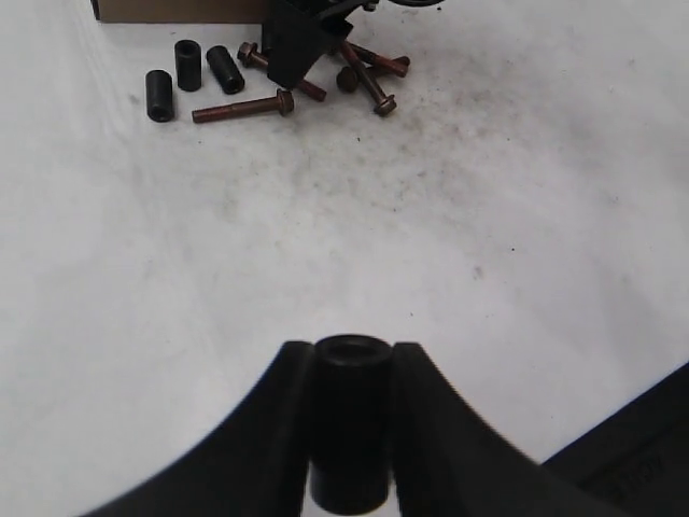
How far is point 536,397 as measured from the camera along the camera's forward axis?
13.32 inches

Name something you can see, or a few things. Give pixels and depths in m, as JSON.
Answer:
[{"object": "lone bolt", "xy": [242, 107], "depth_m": 0.382}, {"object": "black sleeve", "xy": [349, 431], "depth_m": 0.107}]

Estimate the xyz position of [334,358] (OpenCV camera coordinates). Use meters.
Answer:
(-0.002, 0.025, 0.107)

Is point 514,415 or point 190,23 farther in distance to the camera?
point 190,23

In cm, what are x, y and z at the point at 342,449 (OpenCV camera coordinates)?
(-0.1, 4.3, 10.7)

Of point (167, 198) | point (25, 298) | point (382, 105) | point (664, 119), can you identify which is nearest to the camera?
point (25, 298)

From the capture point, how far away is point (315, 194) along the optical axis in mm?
373

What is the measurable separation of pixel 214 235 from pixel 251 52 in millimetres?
154

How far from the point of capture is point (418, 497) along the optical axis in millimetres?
83

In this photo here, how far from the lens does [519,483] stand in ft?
0.219

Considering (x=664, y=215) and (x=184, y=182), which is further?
(x=664, y=215)

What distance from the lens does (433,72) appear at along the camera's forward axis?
1.513 feet

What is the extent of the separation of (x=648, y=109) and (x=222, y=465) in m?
0.546

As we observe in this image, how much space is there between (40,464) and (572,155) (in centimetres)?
42.8

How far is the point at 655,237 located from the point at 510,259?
0.438 feet

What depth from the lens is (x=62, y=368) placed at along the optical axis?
0.284 metres

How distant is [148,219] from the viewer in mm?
335

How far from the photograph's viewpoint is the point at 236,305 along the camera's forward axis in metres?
0.322
